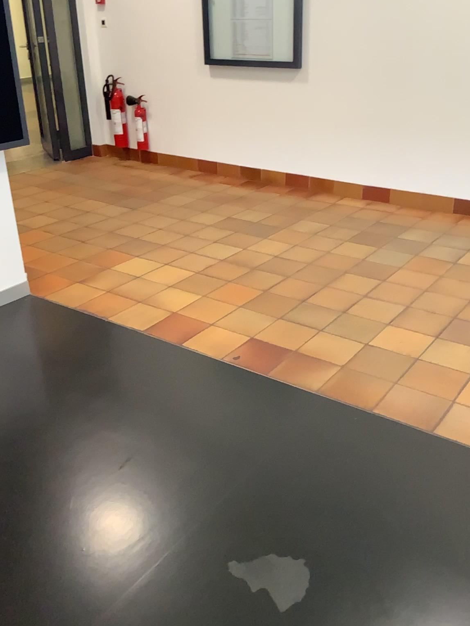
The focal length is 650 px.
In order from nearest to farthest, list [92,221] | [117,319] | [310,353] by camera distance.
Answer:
[310,353], [117,319], [92,221]

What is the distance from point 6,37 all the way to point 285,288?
189 cm

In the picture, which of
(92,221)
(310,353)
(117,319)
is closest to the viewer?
(310,353)

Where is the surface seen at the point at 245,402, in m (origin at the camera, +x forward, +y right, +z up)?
(2.68, 0.05, -0.36)

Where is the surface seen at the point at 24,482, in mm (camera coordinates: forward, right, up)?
(2262, -715, -575)

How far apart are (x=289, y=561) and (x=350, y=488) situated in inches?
15.1

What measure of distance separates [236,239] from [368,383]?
1.90 meters

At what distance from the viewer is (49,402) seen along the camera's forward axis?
8.87ft

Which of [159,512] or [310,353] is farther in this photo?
[310,353]

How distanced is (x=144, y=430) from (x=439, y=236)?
2749 millimetres

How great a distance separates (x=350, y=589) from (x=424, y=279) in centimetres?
228

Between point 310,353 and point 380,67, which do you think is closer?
point 310,353

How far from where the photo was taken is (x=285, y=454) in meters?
2.37

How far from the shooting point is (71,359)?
3018 millimetres

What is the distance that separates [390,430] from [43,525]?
1.27m

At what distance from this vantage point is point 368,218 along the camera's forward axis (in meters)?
4.81

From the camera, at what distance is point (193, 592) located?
1.84 m

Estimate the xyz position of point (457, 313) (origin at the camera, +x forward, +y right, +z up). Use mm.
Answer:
(3335, 1148, -2)

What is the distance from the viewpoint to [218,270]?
3.94 metres

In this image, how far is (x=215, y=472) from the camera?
90.1 inches

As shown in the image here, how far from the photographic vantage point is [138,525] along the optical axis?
2072 mm

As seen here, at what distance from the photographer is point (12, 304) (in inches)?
139
